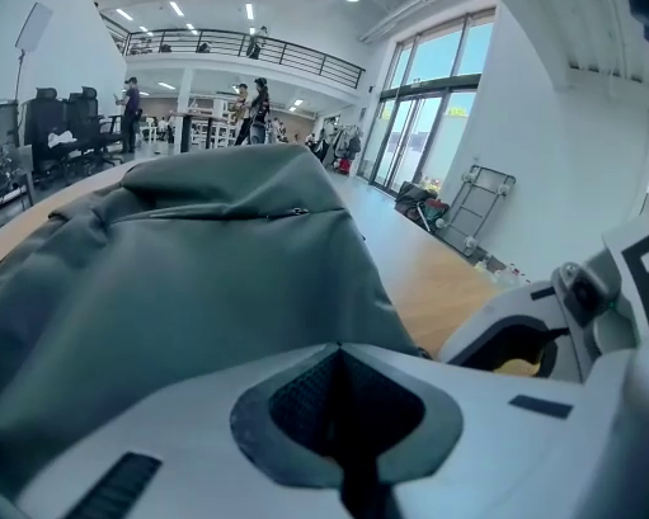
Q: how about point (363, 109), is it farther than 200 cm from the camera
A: Yes.
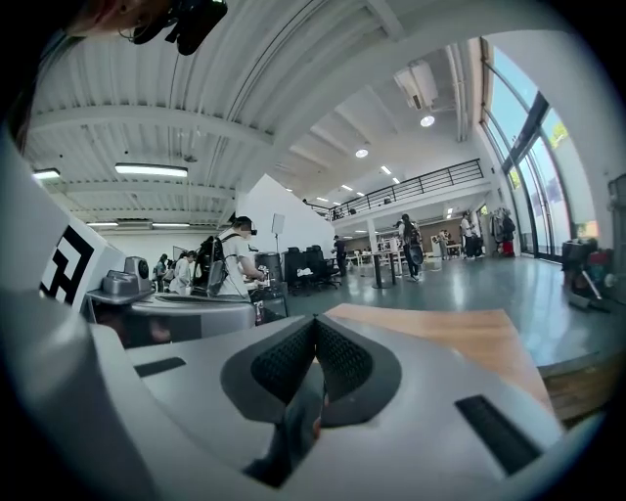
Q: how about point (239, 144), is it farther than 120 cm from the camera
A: Yes.
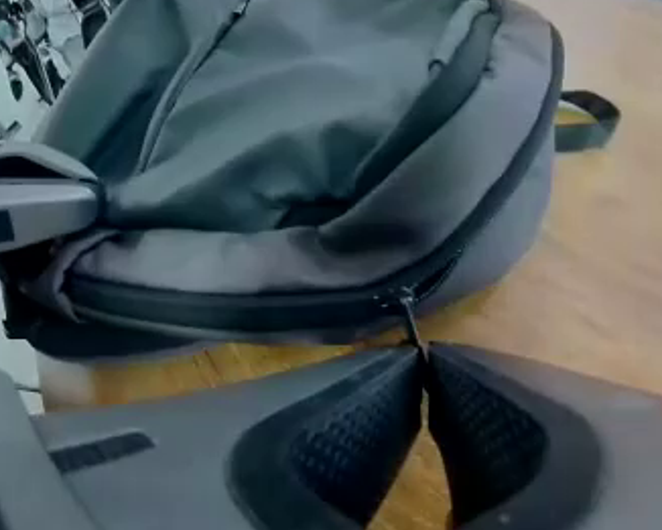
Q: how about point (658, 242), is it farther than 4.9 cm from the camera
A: Yes.
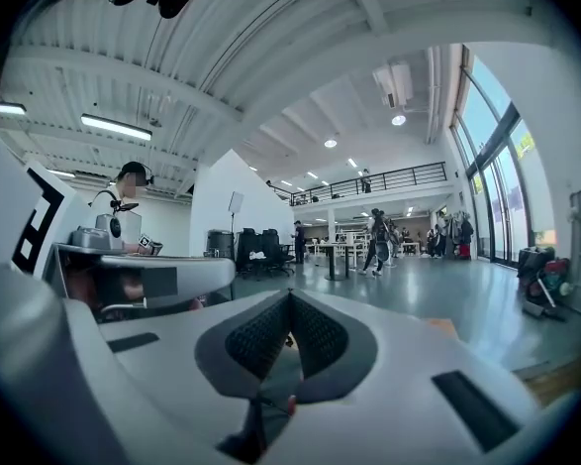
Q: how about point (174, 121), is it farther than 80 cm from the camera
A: Yes.
